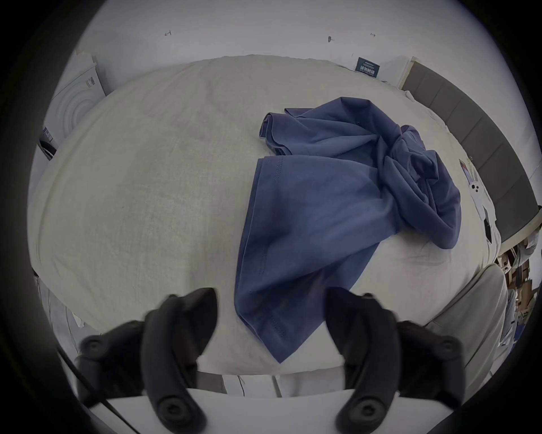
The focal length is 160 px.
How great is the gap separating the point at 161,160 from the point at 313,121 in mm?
212

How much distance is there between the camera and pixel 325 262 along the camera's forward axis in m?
0.111

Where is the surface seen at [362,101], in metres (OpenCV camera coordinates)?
(0.145, -0.184, 0.182)

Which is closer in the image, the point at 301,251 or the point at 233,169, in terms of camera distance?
the point at 301,251

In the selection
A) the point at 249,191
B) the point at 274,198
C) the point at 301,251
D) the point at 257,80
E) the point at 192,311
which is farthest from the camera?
the point at 257,80

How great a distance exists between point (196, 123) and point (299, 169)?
190mm

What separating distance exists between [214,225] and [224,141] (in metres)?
0.117

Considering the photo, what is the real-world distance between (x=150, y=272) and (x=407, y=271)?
0.275 metres

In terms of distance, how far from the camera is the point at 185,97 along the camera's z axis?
0.830 ft

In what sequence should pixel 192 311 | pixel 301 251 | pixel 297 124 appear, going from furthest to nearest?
pixel 297 124 → pixel 301 251 → pixel 192 311

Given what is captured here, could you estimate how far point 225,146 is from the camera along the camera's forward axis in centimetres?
18.6

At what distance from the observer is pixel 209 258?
5.09 inches

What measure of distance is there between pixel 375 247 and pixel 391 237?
0.032 m

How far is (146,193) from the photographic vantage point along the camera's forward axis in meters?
0.151

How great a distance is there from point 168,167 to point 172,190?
0.040 meters

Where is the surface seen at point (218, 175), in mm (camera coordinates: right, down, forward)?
(-58, -46, 166)

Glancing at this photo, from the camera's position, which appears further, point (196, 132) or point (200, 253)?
point (196, 132)

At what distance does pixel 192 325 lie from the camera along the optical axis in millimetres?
68

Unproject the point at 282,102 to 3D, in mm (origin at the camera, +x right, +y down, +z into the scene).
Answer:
(21, -213, 248)

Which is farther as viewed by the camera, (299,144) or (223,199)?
(299,144)

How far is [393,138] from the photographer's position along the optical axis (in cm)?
17.8

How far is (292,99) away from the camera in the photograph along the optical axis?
10.23 inches

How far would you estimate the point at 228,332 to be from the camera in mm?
106
